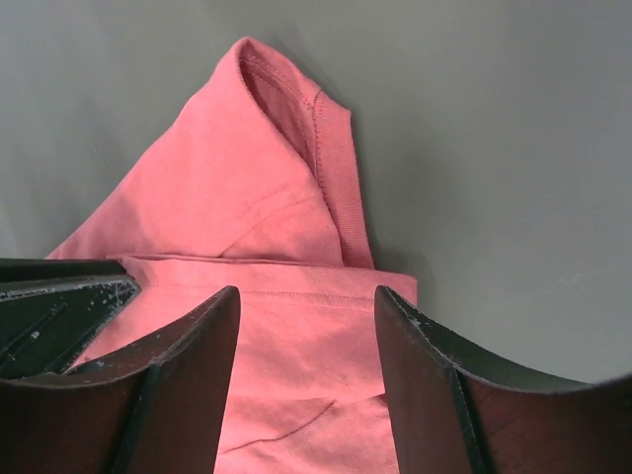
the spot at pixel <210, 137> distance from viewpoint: 195 millimeters
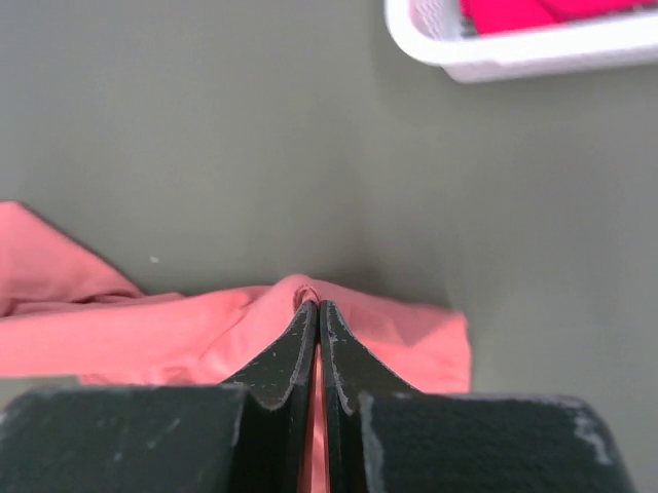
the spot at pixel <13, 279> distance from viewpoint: 423 millimeters
